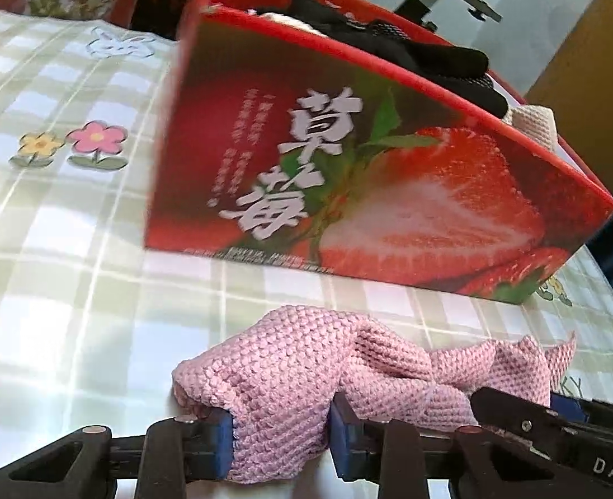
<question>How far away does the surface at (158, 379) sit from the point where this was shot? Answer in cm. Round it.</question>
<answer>about 16 cm</answer>
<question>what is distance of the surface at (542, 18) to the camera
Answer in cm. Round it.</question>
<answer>about 82 cm</answer>
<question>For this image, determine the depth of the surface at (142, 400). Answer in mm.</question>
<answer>about 151 mm</answer>
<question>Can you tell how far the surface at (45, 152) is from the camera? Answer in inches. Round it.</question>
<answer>about 9 in</answer>
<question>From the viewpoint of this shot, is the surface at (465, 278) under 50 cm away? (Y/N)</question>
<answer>Y</answer>
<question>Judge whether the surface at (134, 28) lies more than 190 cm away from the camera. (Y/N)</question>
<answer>N</answer>
